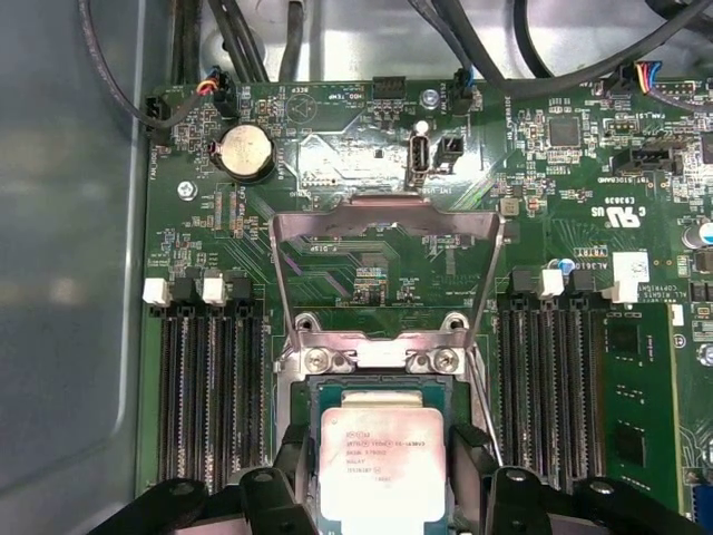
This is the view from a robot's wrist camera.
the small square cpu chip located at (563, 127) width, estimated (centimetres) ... 1
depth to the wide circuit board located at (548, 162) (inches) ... 7
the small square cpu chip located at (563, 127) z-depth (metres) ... 0.17
